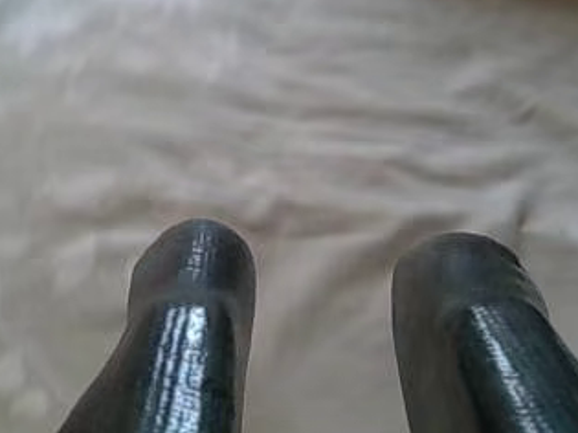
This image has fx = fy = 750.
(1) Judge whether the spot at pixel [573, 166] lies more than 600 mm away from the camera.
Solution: no
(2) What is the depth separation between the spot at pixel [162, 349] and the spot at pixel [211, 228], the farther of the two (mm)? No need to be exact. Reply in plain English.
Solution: The spot at pixel [211, 228] sits deeper in the scene than the spot at pixel [162, 349], by 29 mm.
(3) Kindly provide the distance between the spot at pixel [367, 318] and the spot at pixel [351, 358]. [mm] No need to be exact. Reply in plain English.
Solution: The segment joining the spot at pixel [367, 318] and the spot at pixel [351, 358] has a length of 26 mm.
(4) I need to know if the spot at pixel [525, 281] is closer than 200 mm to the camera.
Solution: yes
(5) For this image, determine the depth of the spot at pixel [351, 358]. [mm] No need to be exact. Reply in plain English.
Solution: Along the camera's viewing axis, the spot at pixel [351, 358] is 341 mm out.
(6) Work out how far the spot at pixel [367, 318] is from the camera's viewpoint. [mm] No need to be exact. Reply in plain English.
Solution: Measured from the camera, the spot at pixel [367, 318] is 360 mm away.
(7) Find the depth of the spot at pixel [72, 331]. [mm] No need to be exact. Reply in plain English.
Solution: From the look of it, the spot at pixel [72, 331] is 337 mm from the camera.
